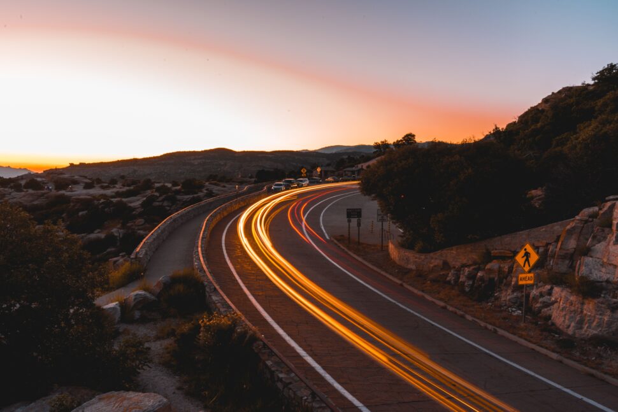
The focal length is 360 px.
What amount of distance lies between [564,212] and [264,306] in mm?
17927

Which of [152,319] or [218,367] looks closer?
[218,367]

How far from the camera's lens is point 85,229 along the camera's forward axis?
47625 millimetres

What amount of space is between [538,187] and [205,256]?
1093 inches

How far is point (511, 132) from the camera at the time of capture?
6094 cm

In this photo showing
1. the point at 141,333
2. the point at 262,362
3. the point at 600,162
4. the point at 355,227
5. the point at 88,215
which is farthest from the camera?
the point at 88,215

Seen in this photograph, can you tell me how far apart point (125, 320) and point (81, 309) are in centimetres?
437

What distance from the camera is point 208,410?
8.55 meters

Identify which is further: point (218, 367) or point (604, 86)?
point (604, 86)

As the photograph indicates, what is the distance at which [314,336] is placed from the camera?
13055 millimetres

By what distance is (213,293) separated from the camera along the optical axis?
50.4 ft

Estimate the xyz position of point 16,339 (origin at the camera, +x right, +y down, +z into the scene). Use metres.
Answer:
(-6.95, 3.18, 8.58)

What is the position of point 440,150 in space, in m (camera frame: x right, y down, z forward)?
(8.79, -3.70, 24.08)

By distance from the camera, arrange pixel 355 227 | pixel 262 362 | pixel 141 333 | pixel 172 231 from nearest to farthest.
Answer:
pixel 262 362 → pixel 141 333 → pixel 172 231 → pixel 355 227

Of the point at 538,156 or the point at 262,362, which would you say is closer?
the point at 262,362

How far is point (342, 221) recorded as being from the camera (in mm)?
44031

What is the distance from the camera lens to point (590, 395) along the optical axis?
9.78 m

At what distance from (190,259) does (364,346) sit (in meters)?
15.8

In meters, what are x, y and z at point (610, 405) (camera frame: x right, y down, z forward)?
(7.78, 5.16, 9.29)

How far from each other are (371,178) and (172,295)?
15.8 meters

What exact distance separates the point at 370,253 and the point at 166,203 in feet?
128

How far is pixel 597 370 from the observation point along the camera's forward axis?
11.0 metres

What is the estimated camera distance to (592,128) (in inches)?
1367
